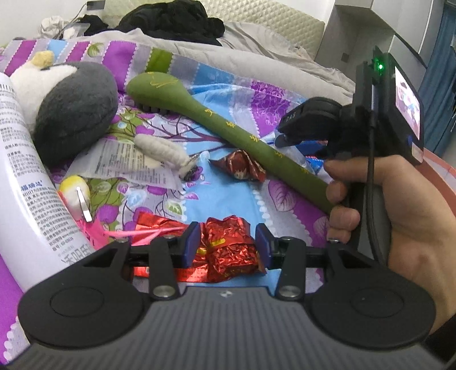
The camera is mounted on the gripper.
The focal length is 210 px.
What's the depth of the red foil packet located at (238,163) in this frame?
approximately 24.9 centimetres
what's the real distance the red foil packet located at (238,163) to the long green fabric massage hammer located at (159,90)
approximately 18.8 centimetres
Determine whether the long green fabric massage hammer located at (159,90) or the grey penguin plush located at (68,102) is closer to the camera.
the grey penguin plush
